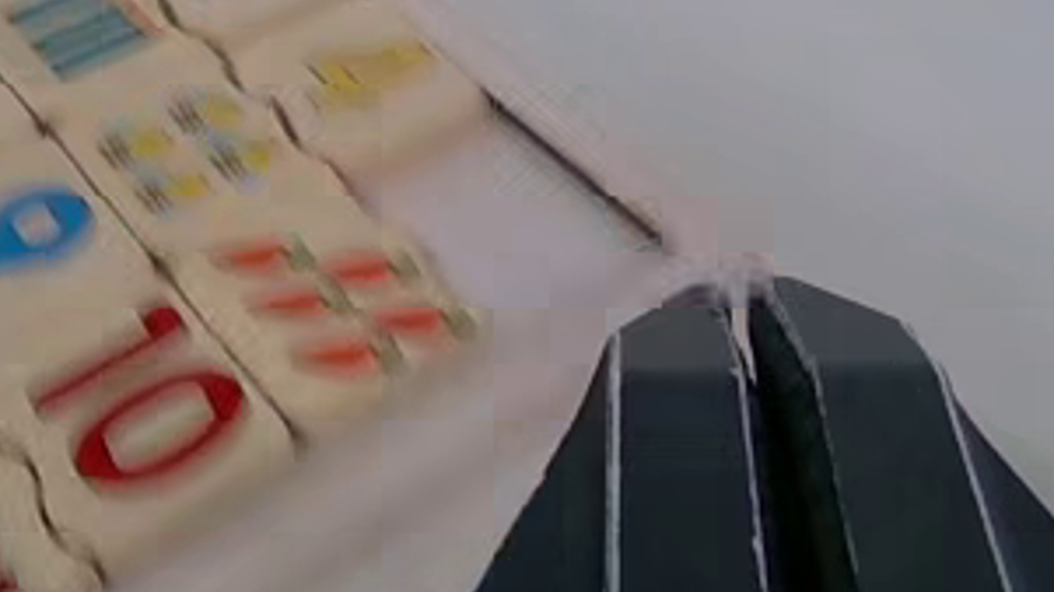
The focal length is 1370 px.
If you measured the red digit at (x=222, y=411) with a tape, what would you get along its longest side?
0.8 inches
